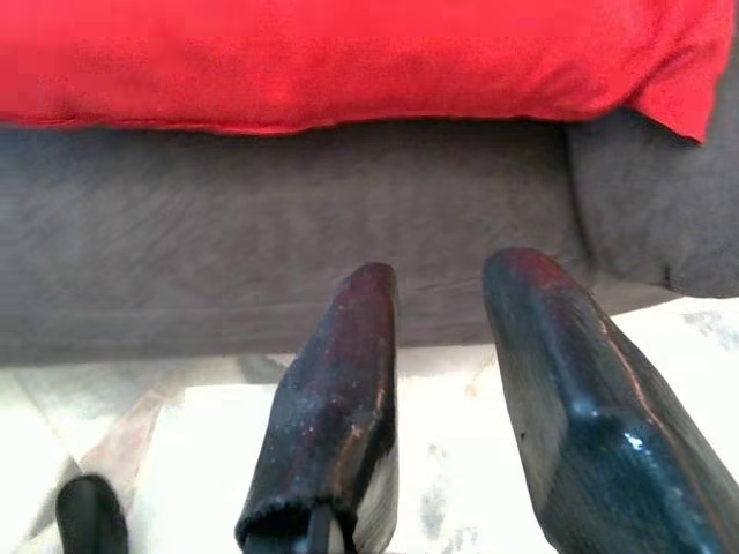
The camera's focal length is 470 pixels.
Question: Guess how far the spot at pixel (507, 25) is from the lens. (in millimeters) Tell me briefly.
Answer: The depth of the spot at pixel (507, 25) is 205 millimeters.

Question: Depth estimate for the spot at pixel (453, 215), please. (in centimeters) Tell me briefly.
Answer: The spot at pixel (453, 215) lies at roughly 27.5 centimeters from the camera.

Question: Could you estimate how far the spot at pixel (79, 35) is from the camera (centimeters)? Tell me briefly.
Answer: From the lens, the spot at pixel (79, 35) is about 20.1 centimeters away.

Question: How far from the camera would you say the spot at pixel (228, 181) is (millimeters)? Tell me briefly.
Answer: The estimated depth of the spot at pixel (228, 181) from the camera is 248 millimeters.

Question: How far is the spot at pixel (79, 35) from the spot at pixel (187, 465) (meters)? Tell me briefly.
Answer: Going straight from the spot at pixel (79, 35) to the spot at pixel (187, 465) covers 0.577 meters.

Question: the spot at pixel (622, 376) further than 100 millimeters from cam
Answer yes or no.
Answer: No.

